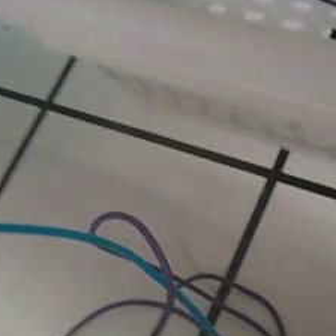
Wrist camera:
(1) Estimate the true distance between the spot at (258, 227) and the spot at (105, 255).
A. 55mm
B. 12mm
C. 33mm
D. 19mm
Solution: A
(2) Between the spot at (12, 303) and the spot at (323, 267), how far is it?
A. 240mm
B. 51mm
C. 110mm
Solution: C
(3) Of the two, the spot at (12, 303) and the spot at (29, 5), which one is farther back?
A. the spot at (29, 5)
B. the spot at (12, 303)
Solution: B
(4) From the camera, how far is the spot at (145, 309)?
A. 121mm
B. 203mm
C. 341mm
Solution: B
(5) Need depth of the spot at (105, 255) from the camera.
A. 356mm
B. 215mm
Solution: B
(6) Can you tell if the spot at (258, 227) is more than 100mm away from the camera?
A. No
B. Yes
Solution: B
